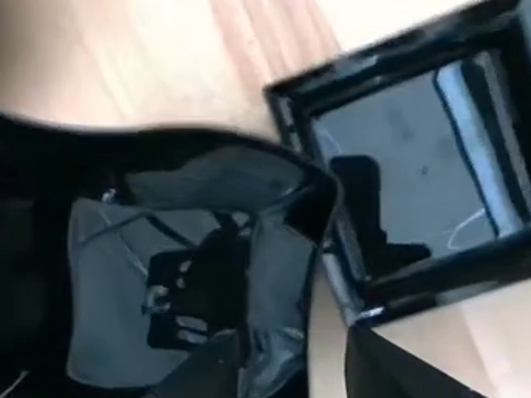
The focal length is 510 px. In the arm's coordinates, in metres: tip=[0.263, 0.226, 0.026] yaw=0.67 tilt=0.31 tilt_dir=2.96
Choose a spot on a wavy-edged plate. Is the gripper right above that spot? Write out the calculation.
Wavy-edged plate: at (81, 260)
Spot straight below the gripper: (292, 339)
Offset right in the image ≈ -0.053 m
Offset up in the image ≈ 0.017 m
Image right, in the arm's axes = (cos(yaw), sin(yaw)) = (cos(0.67), sin(0.67)) = (0.784, 0.621)
Image up, in the arm's axes = (-sin(yaw), cos(yaw)) = (-0.621, 0.784)
Move = offset right × image right + offset up × image up = -0.053 × (0.784, 0.621) + 0.017 × (-0.621, 0.784) = (-0.052, -0.020) m
Target = tip + move = (0.263, 0.226) + (-0.052, -0.020) = (0.211, 0.206) m
Distance to move = √((-0.052)² + (-0.020)²) = 0.056 m
Lined up (within 0.02 m)? 0.056 ≥ 0.02, so no
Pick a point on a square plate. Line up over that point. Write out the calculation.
Square plate: at (446, 152)
Spot straight below the gripper: (292, 339)
Offset right in the image ≈ 0.035 m
Offset up in the image ≈ 0.044 m
Image right, in the arm's axes = (cos(yaw), sin(yaw)) = (cos(0.67), sin(0.67)) = (0.784, 0.621)
Image up, in the arm's axes = (-sin(yaw), cos(yaw)) = (-0.621, 0.784)
Move = offset right × image right + offset up × image up = 0.035 × (0.784, 0.621) + 0.044 × (-0.621, 0.784) = (0.000, 0.056) m
Target = tip + move = (0.263, 0.226) + (0.000, 0.056) = (0.263, 0.282) m
Distance to move = √(0.000² + 0.056²) = 0.056 m
Lined up before moving (within 0.02 m)? 0.056 ≥ 0.02, so no
